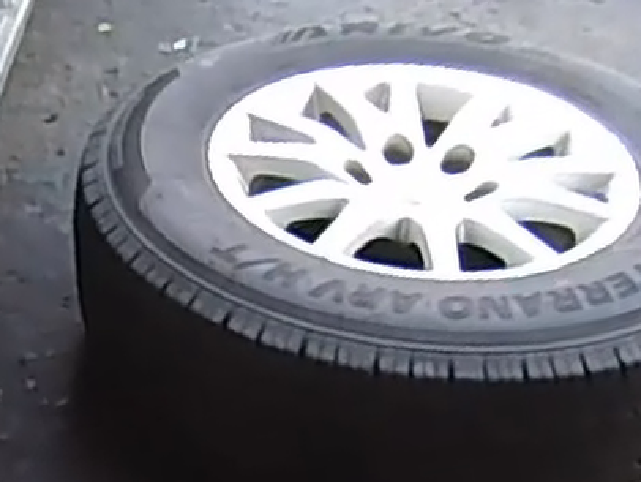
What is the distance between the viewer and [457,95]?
1404mm

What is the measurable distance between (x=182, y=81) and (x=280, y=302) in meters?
0.421

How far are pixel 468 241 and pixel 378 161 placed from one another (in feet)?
0.675

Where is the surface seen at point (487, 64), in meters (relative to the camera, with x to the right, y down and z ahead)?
(0.202, -0.215, 1.442)

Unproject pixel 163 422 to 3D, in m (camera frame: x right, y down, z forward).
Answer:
(-0.158, 0.183, 1.150)

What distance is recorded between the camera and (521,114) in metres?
1.397

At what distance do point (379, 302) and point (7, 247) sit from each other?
0.690 metres

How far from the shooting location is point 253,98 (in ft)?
4.462

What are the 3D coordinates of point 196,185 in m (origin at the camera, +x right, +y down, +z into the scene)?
(-0.126, -0.056, 1.174)

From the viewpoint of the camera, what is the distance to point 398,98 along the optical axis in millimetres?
1412

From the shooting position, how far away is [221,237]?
1.093 meters

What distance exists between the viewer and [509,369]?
99.6cm

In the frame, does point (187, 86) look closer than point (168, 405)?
No

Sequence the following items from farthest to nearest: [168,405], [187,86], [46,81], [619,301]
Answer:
[46,81]
[187,86]
[168,405]
[619,301]

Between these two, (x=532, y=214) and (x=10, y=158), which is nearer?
(x=532, y=214)

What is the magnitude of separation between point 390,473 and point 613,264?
0.936 ft

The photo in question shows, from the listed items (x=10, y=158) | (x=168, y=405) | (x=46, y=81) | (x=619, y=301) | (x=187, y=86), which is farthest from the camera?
(x=46, y=81)

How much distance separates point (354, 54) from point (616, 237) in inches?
17.36

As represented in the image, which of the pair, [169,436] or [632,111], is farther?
[632,111]

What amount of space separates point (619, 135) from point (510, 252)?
248 mm

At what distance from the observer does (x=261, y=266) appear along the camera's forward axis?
3.405ft

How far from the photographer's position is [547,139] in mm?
1362

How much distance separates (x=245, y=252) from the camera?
1061mm
